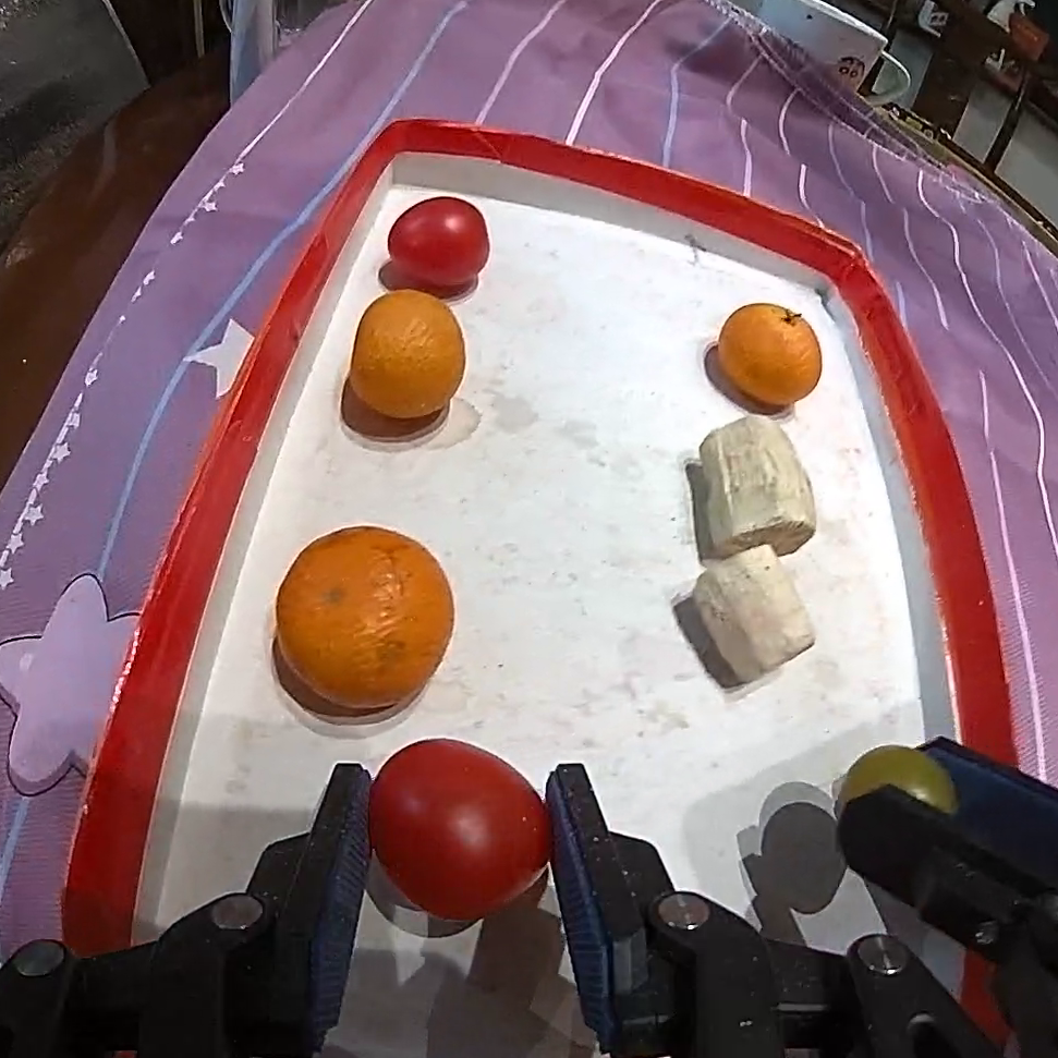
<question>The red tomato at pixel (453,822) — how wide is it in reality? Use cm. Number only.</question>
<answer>2.9</answer>
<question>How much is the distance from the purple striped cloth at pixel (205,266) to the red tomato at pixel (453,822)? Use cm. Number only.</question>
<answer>20.2</answer>
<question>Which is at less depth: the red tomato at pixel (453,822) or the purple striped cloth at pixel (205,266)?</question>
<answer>red tomato</answer>
